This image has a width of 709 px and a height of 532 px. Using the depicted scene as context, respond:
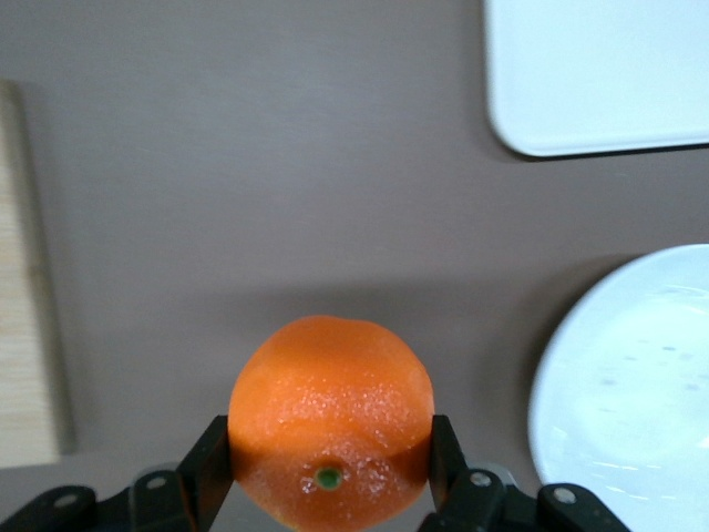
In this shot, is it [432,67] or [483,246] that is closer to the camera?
[432,67]

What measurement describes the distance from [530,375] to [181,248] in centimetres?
25.9

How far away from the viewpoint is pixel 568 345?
11.80 inches

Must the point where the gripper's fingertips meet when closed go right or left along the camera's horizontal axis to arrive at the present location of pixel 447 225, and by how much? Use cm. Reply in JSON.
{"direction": "right", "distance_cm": 7.0}

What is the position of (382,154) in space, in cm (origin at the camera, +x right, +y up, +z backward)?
(1.6, 7.5, -27.7)

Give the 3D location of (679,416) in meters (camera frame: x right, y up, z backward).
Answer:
(0.249, -0.113, -0.330)

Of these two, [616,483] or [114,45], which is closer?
[114,45]

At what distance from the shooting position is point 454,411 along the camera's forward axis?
12.30 inches

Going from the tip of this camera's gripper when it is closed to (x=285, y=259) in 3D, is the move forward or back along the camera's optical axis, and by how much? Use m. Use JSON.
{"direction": "forward", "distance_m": 0.118}

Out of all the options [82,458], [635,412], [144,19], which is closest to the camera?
[144,19]

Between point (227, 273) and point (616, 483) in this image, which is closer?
point (227, 273)

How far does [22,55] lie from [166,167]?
9.8 cm

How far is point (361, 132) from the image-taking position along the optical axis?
0.898ft

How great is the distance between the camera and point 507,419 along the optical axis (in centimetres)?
31.8

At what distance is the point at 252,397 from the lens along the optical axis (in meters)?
0.136

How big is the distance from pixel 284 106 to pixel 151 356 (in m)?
0.184

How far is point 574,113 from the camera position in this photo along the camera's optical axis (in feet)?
0.929

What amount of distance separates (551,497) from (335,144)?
22.7 centimetres

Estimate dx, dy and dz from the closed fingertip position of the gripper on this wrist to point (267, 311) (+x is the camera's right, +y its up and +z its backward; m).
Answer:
(-0.050, 0.035, -0.122)

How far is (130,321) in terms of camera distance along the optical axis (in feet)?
0.912

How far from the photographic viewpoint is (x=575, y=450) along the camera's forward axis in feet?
1.046

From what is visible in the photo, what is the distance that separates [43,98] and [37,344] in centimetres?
14.9

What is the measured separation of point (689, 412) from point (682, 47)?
0.873 feet

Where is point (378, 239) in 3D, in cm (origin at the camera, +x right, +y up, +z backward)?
(1.3, 2.1, -28.6)

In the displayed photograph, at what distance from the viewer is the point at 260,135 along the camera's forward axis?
0.879ft

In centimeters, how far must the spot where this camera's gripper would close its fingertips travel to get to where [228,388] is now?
15.1

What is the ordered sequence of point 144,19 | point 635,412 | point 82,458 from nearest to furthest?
point 144,19 < point 82,458 < point 635,412
